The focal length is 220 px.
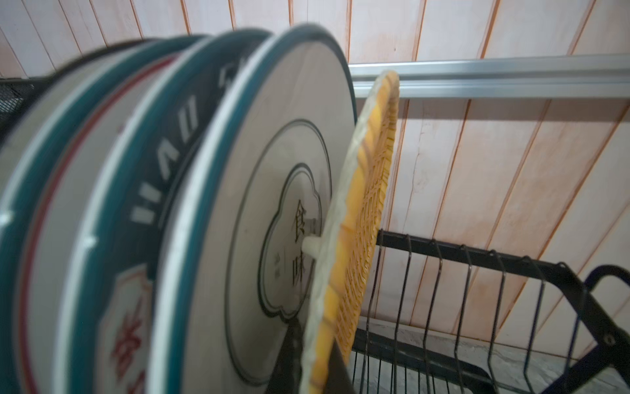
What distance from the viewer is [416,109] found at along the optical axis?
26.6 cm

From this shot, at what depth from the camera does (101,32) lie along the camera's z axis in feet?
1.03

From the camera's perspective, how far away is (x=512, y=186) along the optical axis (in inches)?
10.92

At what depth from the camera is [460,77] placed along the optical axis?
0.683ft

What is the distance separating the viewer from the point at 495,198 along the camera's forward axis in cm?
28.9

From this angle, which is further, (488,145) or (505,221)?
(505,221)

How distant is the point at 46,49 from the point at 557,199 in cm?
74.8

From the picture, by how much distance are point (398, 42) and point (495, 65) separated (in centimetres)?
9.6

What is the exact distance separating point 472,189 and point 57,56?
0.64 metres

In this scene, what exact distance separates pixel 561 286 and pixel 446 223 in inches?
5.79

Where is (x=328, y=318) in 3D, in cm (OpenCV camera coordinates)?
(0.6, 3.1, 6.3)

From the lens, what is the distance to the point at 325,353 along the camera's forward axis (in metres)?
0.06

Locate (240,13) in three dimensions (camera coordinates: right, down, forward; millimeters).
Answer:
(-82, -214, 266)

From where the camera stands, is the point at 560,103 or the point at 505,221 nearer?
the point at 560,103

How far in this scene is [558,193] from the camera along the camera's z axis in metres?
0.27

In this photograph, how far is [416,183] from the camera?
30.6 cm

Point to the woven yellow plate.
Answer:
[371, 190]

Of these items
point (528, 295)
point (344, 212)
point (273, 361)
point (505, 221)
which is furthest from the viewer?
point (528, 295)
